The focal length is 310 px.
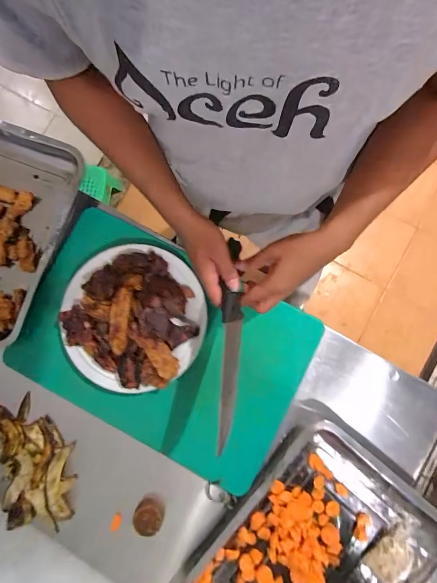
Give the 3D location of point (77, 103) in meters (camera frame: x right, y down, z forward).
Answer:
(-0.161, -0.214, 0.349)

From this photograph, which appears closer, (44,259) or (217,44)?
(217,44)

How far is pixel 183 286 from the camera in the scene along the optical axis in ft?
1.550

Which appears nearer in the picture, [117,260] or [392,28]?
[392,28]

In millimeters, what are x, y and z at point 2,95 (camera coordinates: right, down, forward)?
(-934, -848, 1323)

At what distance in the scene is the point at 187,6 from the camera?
0.160 metres

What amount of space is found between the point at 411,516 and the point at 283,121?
1.797 feet

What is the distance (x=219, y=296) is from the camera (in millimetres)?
402

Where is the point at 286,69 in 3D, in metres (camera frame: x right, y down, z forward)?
(0.041, -0.133, 0.183)

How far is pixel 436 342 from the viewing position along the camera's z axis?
3.916 feet

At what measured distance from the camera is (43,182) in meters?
0.530

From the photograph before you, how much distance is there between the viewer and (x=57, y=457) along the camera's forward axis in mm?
467

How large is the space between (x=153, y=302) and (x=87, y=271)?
0.132 metres

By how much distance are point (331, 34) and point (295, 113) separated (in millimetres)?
50

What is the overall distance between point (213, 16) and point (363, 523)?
0.599m

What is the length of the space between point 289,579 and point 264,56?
62.1 centimetres

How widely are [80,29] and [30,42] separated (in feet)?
0.350

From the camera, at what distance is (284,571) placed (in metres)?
0.449

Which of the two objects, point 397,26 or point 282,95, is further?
point 282,95

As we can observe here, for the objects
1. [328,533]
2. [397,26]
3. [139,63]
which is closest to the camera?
[397,26]

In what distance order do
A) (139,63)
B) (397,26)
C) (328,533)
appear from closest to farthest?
(397,26)
(139,63)
(328,533)

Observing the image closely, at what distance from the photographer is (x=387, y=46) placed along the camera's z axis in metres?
0.168

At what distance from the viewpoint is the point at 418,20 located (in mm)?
157
